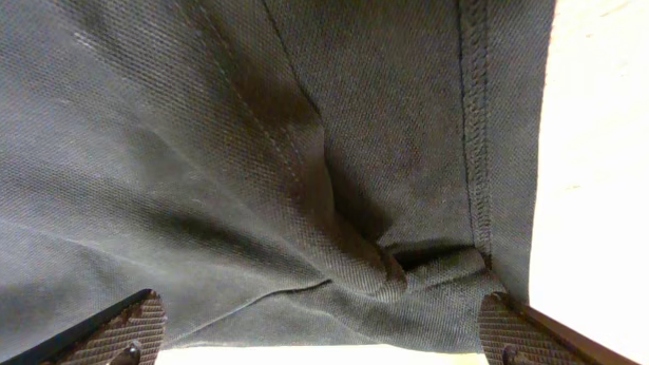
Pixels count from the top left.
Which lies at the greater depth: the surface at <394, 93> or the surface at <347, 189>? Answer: surface at <347, 189>
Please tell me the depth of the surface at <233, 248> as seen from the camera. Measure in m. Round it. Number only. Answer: 0.12
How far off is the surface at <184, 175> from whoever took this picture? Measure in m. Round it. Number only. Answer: 0.11
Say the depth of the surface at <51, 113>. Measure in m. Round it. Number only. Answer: 0.09
